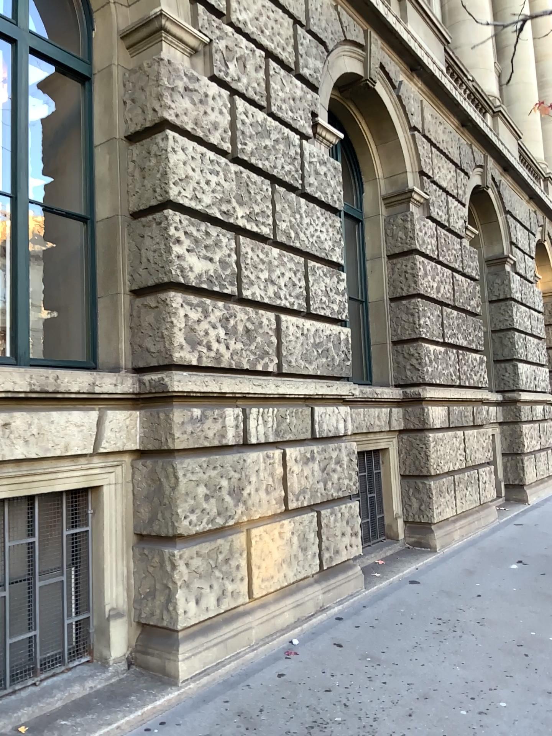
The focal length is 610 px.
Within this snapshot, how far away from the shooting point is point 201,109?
13.5ft

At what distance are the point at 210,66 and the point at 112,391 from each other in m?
2.37

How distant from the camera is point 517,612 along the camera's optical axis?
455 centimetres

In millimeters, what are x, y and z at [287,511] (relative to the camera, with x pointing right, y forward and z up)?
(94, 4488, -1116)

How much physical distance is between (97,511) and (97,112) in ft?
8.54

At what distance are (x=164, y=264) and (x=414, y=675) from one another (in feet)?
9.45

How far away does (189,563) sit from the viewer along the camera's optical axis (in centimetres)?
366

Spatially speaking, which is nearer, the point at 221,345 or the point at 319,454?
the point at 221,345

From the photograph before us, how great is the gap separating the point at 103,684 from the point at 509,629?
2720mm

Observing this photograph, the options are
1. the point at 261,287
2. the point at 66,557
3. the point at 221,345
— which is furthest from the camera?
the point at 261,287

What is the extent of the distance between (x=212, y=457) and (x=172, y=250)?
134 centimetres

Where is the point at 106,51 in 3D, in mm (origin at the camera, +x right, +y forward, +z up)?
(-1125, 4074, 2059)

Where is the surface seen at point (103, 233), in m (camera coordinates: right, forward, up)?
(-1.12, 3.98, 0.83)

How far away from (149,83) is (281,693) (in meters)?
3.76

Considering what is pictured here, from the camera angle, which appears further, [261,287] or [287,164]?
[287,164]

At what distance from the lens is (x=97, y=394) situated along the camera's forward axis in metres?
3.48

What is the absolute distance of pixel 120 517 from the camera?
364 cm

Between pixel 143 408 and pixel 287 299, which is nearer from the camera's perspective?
pixel 143 408

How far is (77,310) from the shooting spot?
14.8ft

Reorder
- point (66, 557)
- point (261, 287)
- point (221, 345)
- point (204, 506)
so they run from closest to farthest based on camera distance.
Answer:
1. point (66, 557)
2. point (204, 506)
3. point (221, 345)
4. point (261, 287)

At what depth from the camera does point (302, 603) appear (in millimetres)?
4453

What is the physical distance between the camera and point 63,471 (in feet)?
11.1

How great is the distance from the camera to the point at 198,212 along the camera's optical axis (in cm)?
400
